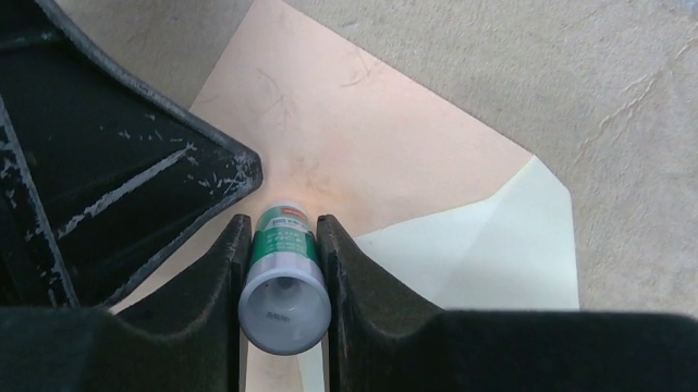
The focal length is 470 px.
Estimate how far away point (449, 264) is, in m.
0.172
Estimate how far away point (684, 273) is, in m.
0.171
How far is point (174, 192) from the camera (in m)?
0.137
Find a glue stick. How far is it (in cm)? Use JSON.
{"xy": [283, 307], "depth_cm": 10.7}
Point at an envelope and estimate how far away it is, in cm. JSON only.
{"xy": [450, 204], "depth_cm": 17.0}
